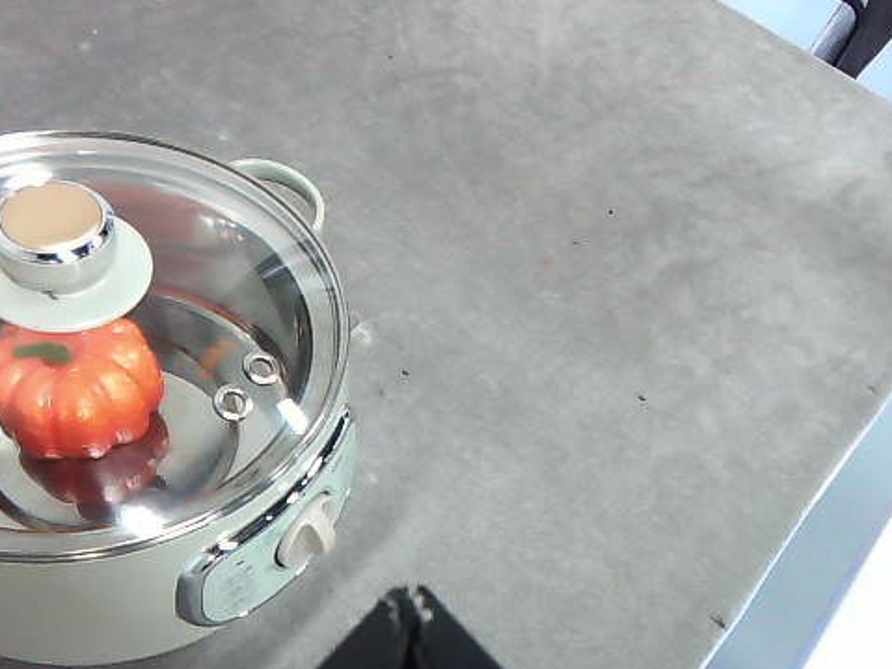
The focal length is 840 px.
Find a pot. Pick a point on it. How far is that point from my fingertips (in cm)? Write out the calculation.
Where the fingertips would meet: pixel (407, 615), depth ~ 13.3 cm
Pot: pixel (49, 563), depth ~ 32.2 cm
Forward = object depth - fingertip depth = 32.2 - 13.3 = 18.9 cm
Right of the fingertips ~ -13.6 cm
Down from the fingertips ~ 1.8 cm
Distance = sqrt(forward**2 + right**2 + down**2) = sqrt(18.9**2 + (-13.6)**2 + 1.8**2) = 23.4 cm
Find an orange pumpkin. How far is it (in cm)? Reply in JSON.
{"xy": [79, 392], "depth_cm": 38.7}
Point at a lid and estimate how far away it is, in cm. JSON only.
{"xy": [103, 224], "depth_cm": 34.2}
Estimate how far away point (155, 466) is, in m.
0.439
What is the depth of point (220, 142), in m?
0.661
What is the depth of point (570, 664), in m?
0.467
